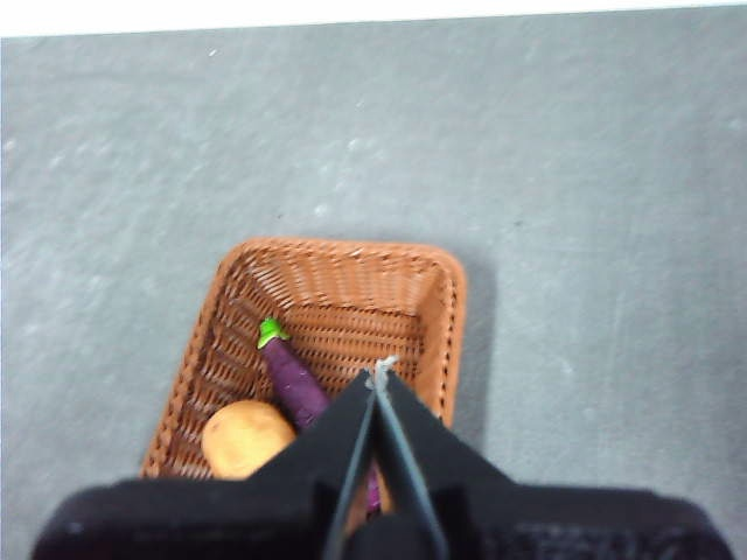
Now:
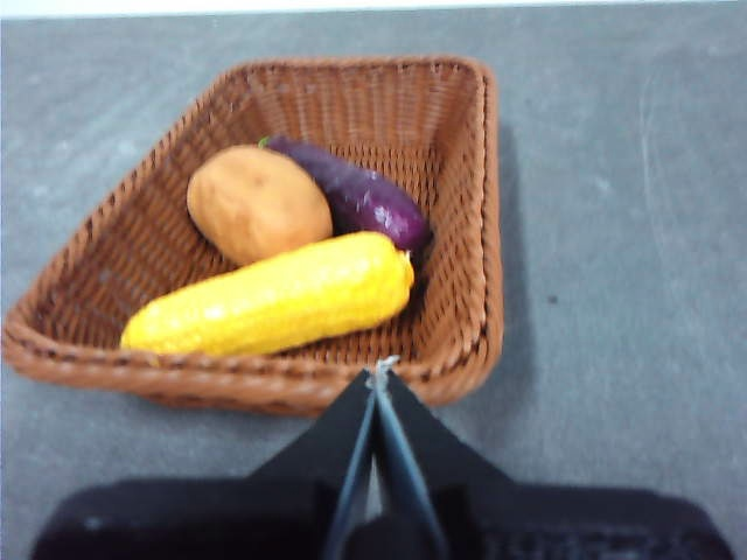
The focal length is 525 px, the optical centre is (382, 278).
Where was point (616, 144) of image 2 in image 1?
[592, 303]
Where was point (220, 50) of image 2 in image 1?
[221, 112]
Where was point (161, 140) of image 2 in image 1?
[180, 381]
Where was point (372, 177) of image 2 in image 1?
hidden
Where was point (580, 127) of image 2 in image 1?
[562, 273]
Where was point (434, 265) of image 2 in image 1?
hidden
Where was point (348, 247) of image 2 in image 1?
hidden
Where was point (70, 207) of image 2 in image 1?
[118, 372]
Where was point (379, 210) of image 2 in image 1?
hidden
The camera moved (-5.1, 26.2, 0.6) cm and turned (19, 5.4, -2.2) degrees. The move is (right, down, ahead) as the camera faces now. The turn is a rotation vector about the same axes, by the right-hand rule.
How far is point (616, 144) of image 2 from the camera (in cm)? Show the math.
In image 1: (592, 303)
Lens distortion: small
With the camera's turn undone = (592, 303) rotated by (-19, -5.4, 2.2) degrees = (545, 491)
Disparity in y = 491 − 144 = 347 px
Pixels from centre = 491 − 278 = 213 px
Depth = (focal length × move down − pixels from centre × move ahead) ÷ disparity = (525 × 26.2 − 213 × 0.6) ÷ 347 = (13755 − 127.8) ÷ 347 = 13627.2 ÷ 347 = 39.3 cm
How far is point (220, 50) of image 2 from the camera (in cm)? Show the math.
In image 1: (221, 112)
Lens distortion: small
With the camera's turn undone = (221, 112) rotated by (-19, -5.4, 2.2) degrees = (177, 282)
Disparity in y = 282 − 50 = 232 px
Pixels from centre = 282 − 278 = 4 px
Depth = (focal length × move down − pixels from centre × move ahead) ÷ disparity = (525 × 26.2 − 4 × 0.6) ÷ 232 = (13755 − 2.4) ÷ 232 = 13752.6 ÷ 232 = 59.3 cm
